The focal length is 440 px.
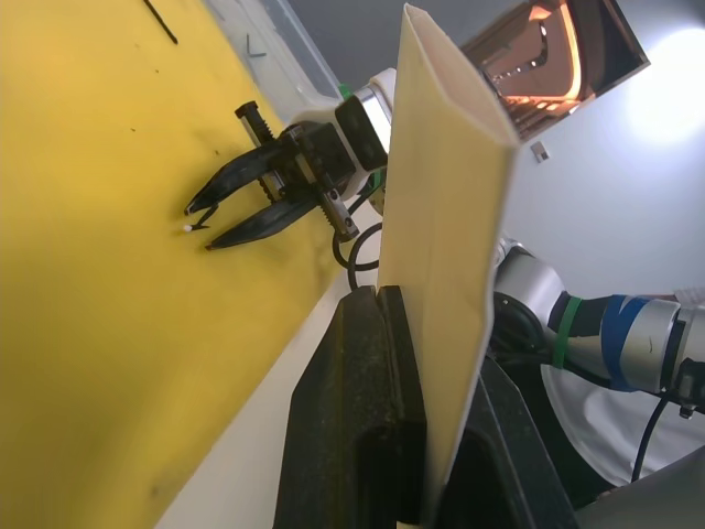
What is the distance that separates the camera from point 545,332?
33.8cm

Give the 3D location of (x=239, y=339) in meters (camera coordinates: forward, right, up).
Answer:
(0.227, -0.063, -0.040)

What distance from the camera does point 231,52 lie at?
414 mm

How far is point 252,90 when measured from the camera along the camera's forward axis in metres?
0.407

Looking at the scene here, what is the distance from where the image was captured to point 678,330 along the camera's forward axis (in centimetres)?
29.1

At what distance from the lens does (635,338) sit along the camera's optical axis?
0.991 feet

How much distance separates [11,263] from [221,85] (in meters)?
0.258

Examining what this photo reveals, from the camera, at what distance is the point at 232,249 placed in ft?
0.858

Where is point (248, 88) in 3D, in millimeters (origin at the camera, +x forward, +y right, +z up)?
(403, -104, 162)

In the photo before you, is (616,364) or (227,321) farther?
(616,364)

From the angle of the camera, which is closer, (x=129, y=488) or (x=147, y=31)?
(x=129, y=488)

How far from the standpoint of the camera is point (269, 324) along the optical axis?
25.7 centimetres

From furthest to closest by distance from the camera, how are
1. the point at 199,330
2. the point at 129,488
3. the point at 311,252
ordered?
the point at 311,252 > the point at 199,330 > the point at 129,488

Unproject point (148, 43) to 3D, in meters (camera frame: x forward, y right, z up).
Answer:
(0.293, -0.145, 0.149)

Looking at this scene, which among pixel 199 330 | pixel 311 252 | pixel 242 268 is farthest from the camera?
pixel 311 252

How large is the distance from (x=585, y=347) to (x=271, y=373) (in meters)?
0.230

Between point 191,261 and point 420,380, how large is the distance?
0.189m

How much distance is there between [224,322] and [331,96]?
0.383 meters

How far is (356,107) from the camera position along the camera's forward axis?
0.244 m

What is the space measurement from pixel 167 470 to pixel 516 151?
0.171 meters

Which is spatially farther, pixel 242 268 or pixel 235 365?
pixel 242 268

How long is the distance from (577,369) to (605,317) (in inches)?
1.86

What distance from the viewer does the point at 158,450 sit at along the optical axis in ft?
0.529
